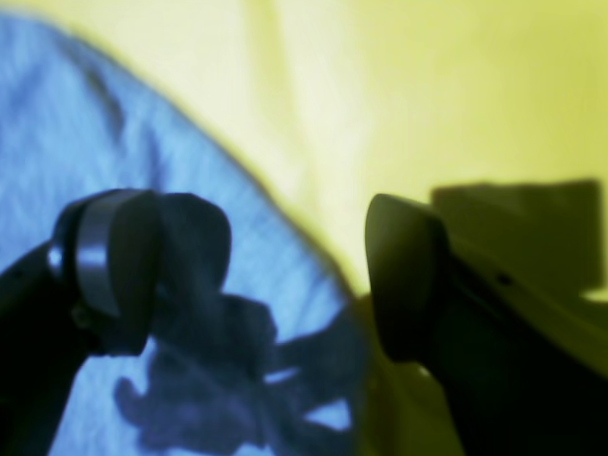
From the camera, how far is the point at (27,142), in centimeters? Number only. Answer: 13.9
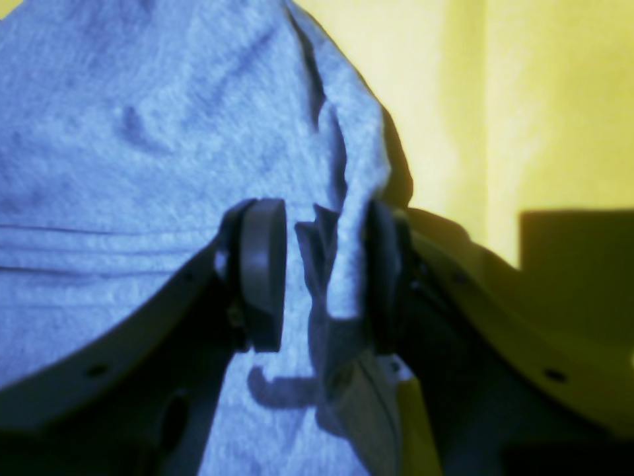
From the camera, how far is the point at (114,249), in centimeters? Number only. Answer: 16.1
